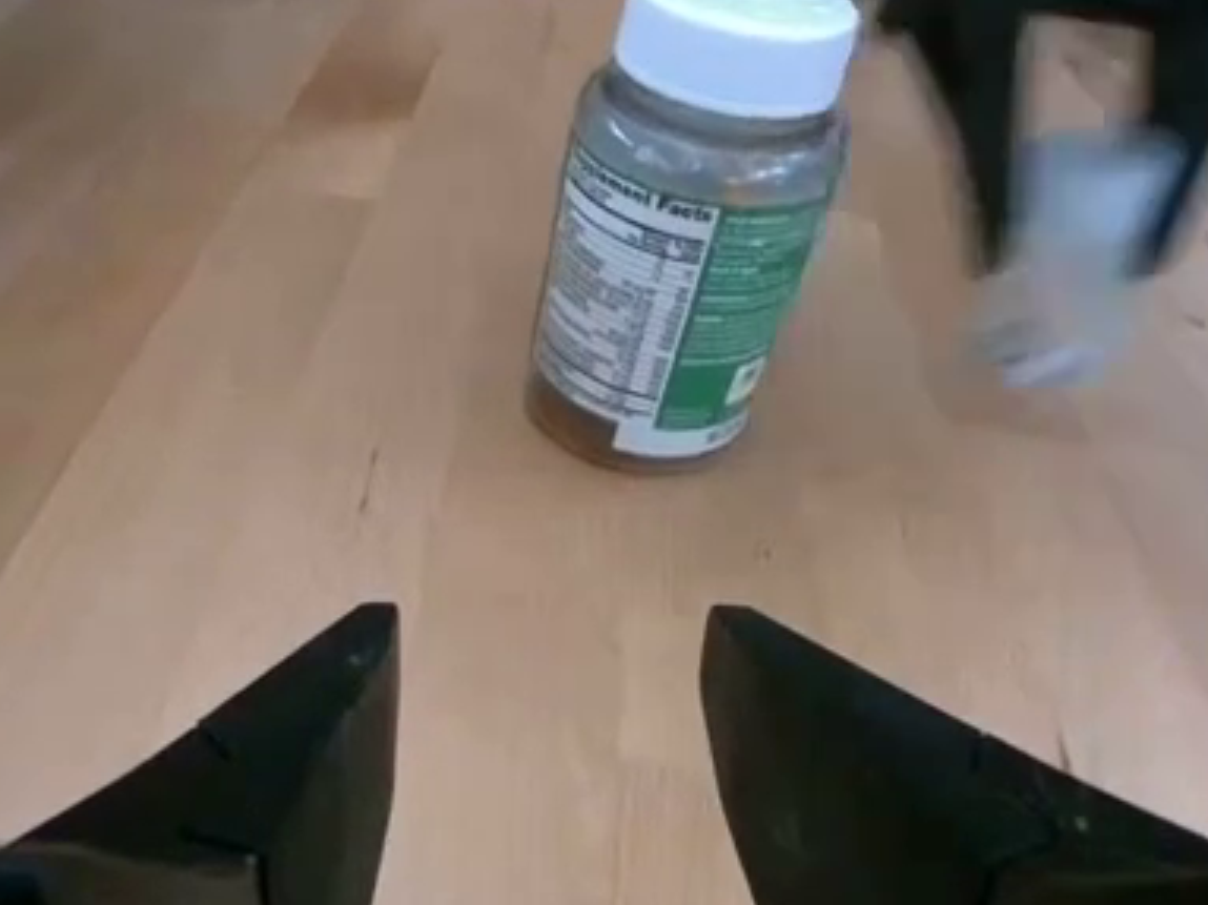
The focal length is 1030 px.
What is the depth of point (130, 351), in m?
0.288
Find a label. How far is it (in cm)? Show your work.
Pixel: (676, 272)
Endpoints: (549, 285), (773, 340)
Apparent span = sqrt((773 - 549)^2 + (340 - 285)^2) = 231 px
Actual span ≈ 5.6 cm
Depth = focal length * actual span / apparent span = 1030 * 5.6 / 231 = 25.0 cm
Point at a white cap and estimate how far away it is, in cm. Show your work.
Pixel: (739, 29)
Endpoints: (624, 5), (843, 65)
Apparent span = sqrt((843 - 624)^2 + (65 - 5)^2) = 227 px
Actual span ≈ 4.7 cm
Depth = focal length * actual span / apparent span = 1030 * 4.7 / 227 = 21.3 cm
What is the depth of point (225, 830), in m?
0.062
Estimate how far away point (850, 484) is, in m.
0.282
